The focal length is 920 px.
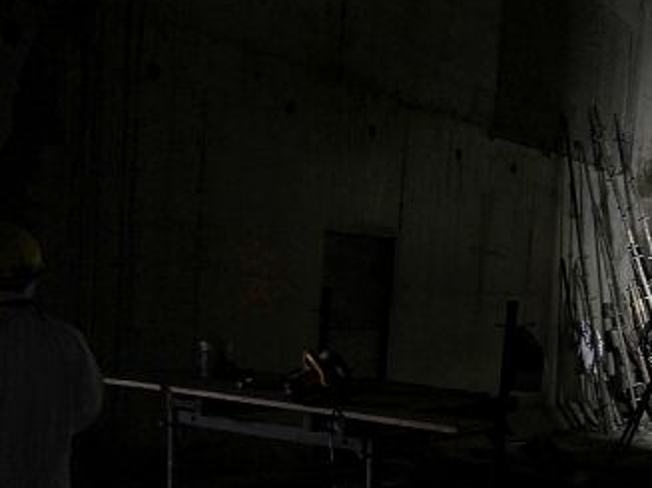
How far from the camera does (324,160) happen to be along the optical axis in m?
8.52

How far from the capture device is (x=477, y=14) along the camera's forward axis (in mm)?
10332

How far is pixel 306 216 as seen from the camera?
836 centimetres

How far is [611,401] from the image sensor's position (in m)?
11.7

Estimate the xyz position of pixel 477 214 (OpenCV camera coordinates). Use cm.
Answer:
(172, -34, 1039)

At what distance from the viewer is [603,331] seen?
39.4ft

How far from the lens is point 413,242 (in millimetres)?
9554

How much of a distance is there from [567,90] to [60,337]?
9.60 m

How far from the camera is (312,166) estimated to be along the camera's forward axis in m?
8.41

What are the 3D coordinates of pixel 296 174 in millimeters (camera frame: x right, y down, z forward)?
(-231, -590, 8271)

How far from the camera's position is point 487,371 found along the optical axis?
34.4ft

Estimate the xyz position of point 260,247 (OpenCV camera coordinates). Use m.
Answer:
(-0.53, 0.05, 7.97)

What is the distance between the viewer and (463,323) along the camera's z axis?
33.4 ft
